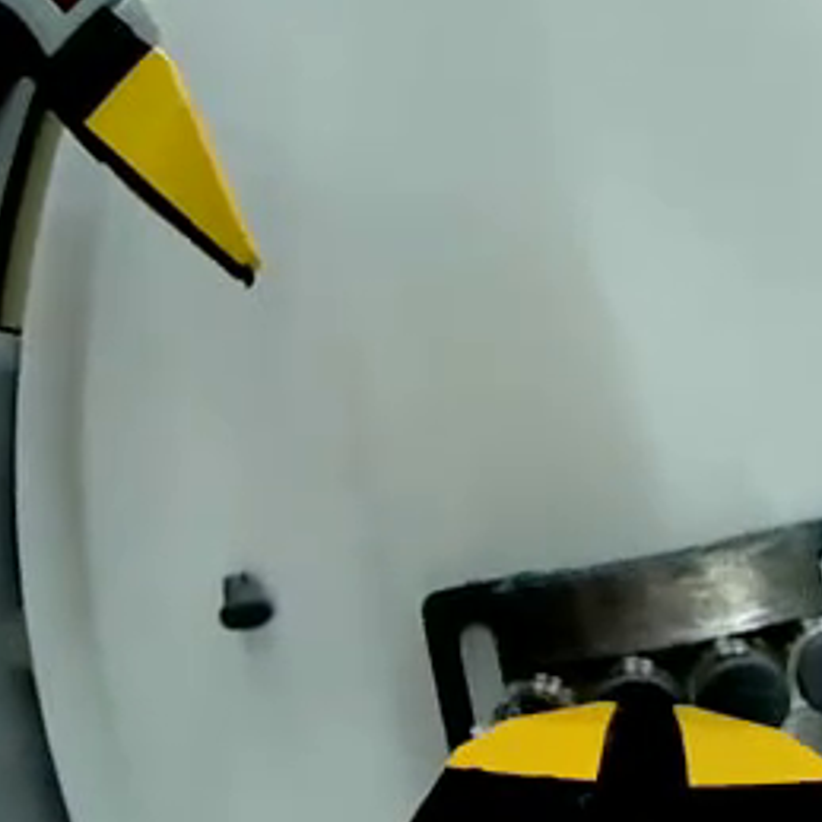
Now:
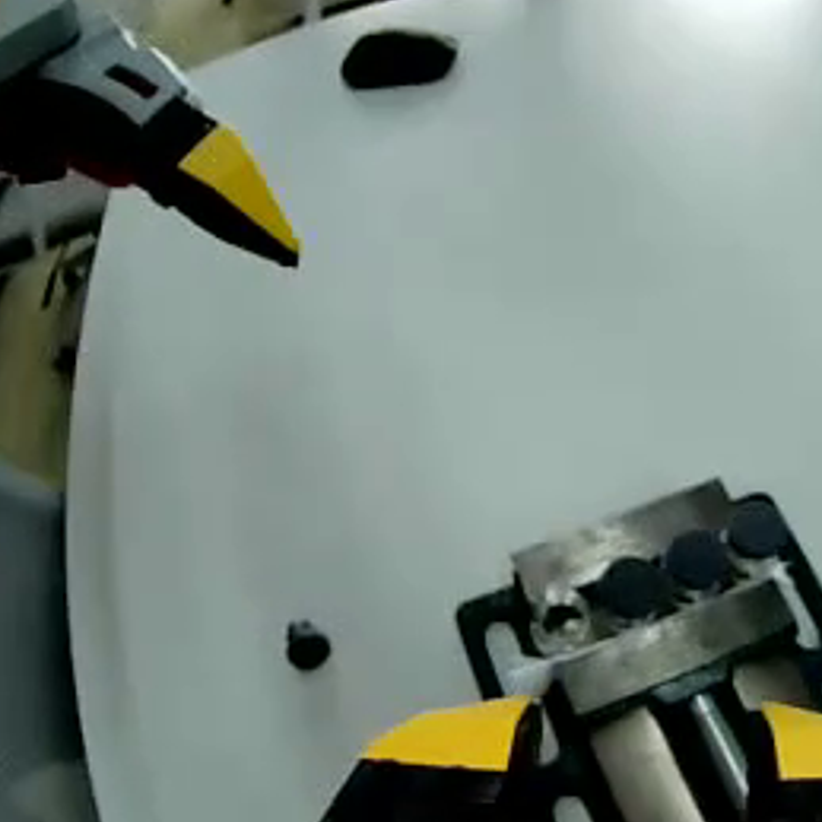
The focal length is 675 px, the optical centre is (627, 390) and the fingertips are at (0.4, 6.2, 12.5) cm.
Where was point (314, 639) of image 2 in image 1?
[254, 605]
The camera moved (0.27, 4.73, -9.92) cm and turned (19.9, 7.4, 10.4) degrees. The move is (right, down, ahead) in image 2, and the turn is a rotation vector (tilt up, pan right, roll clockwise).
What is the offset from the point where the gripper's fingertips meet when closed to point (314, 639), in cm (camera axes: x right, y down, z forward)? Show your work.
Same point in image 1: (254, 605)
Lens distortion: large, but it mostly cancels out here
Corrected for the turn = (254, 605) rotated by (-19.9, -7.4, -10.4) degrees = (108, 1053)
Disparity in y = 1053 - 639 = 414 px
Pixels from centre = 1053 - 390 = 663 px
Depth = (focal length · move down - pixels from centre · move ahead) / disparity = (675 · 4.73 - 663 · (-9.92)) / 414 = (3192.75 - (-6576.96)) / 414 = 9769.71 / 414 = 23.6 cm
Right of the camera ≈ -12.6 cm
Down from the camera ≈ 10.0 cm
Offset = (right, down, depth) - fingertips = (-12.6, 10.0, 23.6) - (0.4, 6.2, 12.5) = (-13.0, 3.8, 11.1) cm
If I closed now, would that point be between the fingertips? no
